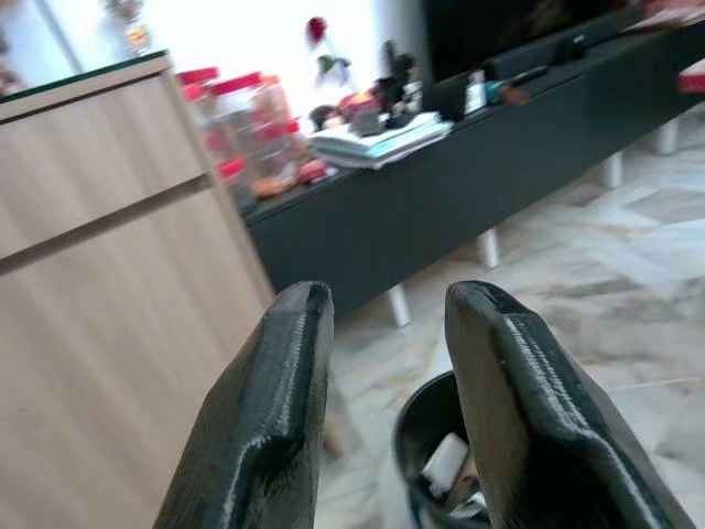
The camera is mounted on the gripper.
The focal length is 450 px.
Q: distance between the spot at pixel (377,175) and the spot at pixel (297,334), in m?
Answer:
approximately 0.984 meters
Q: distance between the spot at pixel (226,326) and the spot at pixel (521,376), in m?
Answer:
approximately 0.778 meters
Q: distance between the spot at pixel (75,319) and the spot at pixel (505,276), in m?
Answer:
approximately 1.184 meters
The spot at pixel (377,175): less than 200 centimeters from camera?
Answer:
yes
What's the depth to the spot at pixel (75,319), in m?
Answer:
approximately 0.662 meters
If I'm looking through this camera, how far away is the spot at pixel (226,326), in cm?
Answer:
approximately 79.2 centimeters
